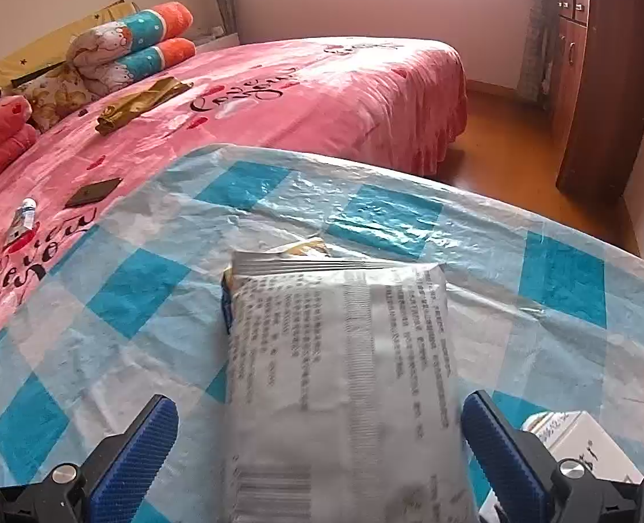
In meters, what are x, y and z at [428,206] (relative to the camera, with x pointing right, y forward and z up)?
(0.068, 0.219, 0.036)

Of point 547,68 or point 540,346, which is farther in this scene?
point 547,68

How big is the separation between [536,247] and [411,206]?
0.273ft

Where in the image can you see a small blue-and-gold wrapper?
[303,246]

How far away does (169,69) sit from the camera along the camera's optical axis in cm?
161.1

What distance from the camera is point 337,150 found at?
1.861 feet

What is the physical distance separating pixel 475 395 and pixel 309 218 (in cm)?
15.1

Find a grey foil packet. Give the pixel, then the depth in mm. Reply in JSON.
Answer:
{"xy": [337, 407], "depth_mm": 105}

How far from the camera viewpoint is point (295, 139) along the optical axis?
21.28 inches

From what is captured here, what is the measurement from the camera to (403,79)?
82.8 centimetres

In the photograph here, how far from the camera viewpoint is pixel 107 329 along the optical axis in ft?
0.57

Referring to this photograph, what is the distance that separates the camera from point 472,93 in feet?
6.54

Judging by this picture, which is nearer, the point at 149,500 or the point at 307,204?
the point at 149,500

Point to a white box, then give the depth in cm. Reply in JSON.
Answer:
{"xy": [578, 441], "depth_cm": 8.9}

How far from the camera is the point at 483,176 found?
1.29 m

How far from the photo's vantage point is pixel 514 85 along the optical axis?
6.215 ft

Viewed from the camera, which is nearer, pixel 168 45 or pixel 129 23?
pixel 129 23

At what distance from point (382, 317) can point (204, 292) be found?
0.11 m

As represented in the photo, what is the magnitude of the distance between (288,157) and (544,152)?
165.7 centimetres

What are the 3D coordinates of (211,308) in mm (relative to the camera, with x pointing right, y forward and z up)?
(-58, 178, -24)
